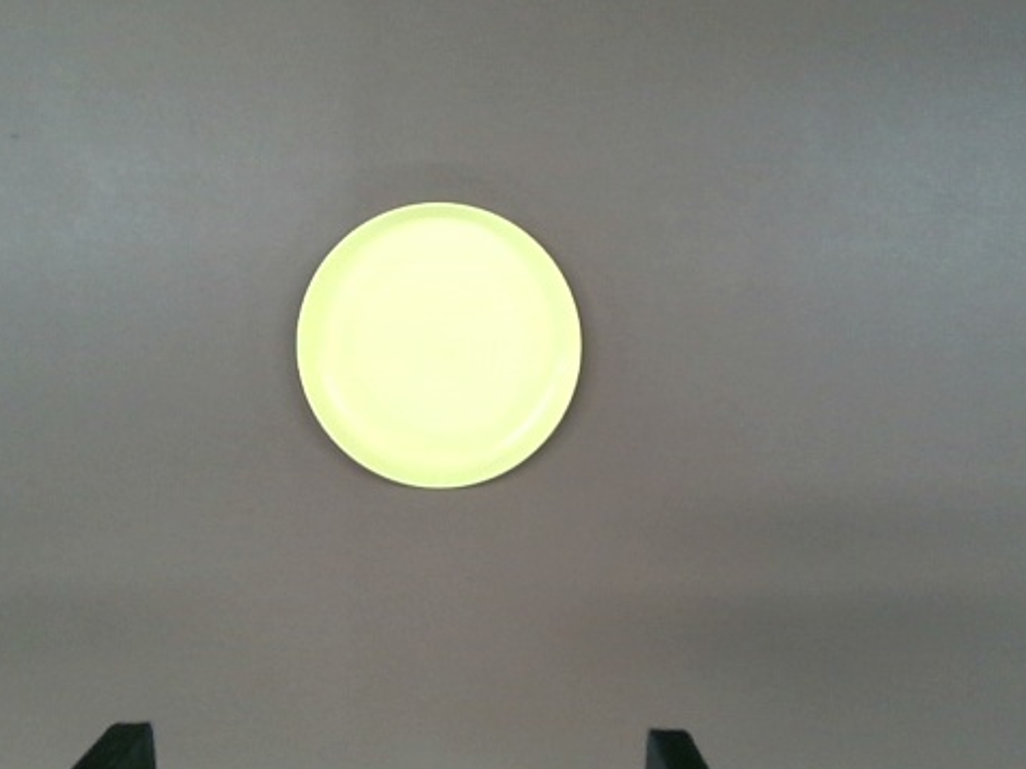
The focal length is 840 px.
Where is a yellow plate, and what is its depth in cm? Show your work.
Pixel: (438, 330)
Opposite edges: (298, 344), (580, 344)
Apparent span = 580 - 298 = 282 px
Actual span ≈ 18.4 cm
Depth = focal length * actual span / apparent span = 840 * 18.4 / 282 = 54.8 cm
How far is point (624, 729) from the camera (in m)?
0.584
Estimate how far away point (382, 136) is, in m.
0.538
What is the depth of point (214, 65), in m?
0.533
